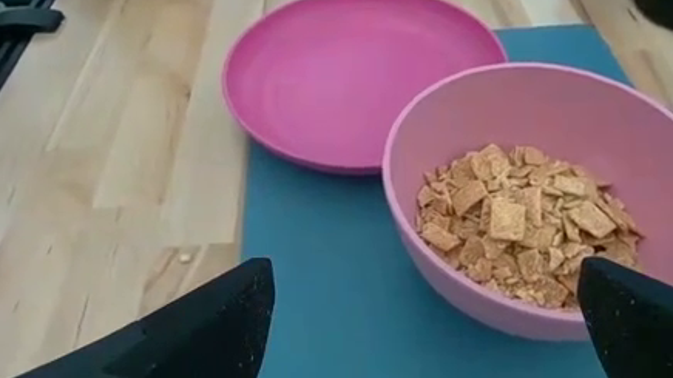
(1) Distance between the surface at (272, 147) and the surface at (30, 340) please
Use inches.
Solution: 6.3 in
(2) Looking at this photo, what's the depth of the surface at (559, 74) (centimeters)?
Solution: 26.9 cm
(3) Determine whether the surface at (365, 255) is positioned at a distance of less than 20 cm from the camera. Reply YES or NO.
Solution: NO
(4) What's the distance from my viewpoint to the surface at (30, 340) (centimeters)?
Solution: 26.9 cm
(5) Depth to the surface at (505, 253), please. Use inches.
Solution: 9.4 in
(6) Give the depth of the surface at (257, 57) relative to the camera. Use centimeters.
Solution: 37.4 cm
